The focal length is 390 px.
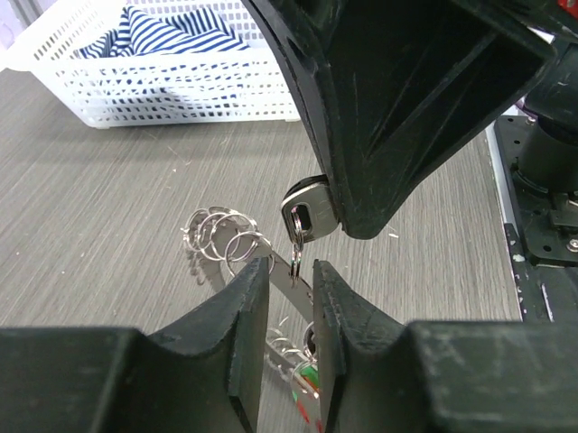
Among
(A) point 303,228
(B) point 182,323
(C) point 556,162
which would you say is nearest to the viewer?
(B) point 182,323

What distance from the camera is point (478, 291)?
0.301m

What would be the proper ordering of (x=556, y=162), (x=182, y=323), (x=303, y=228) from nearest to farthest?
(x=182, y=323), (x=303, y=228), (x=556, y=162)

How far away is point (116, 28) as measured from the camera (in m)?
0.548

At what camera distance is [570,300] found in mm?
289

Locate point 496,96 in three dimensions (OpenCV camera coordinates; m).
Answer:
(0.056, -0.033, 0.105)

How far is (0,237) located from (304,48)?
41.4cm

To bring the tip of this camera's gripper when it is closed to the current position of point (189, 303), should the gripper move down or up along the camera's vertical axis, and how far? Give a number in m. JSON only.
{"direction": "down", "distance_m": 0.051}

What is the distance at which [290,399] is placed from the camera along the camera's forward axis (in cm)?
25.9

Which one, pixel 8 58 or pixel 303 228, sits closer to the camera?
pixel 303 228

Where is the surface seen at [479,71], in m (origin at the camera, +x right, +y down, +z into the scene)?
(0.051, -0.039, 0.103)

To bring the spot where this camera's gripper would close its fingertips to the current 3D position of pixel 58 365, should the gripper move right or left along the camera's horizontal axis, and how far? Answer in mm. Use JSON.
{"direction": "left", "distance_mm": 20}

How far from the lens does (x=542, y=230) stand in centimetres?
32.4

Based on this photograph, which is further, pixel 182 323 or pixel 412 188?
pixel 412 188

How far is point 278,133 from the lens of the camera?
1.491ft

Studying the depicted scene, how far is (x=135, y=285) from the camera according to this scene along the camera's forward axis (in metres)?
0.329

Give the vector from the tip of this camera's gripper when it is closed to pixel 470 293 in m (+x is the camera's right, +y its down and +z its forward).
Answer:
(0.141, 0.041, 0.150)

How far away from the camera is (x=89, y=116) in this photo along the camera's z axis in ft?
1.521

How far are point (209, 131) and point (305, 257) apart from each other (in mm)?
219

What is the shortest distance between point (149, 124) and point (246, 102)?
0.125 metres

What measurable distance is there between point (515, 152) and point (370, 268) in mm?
204

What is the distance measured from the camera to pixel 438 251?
0.328 m

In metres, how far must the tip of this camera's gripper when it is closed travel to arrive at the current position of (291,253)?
0.190

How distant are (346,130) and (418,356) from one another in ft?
0.259

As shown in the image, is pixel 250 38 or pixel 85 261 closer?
pixel 85 261

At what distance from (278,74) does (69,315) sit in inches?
11.51

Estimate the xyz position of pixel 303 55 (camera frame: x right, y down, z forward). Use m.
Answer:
(0.003, -0.035, 0.085)
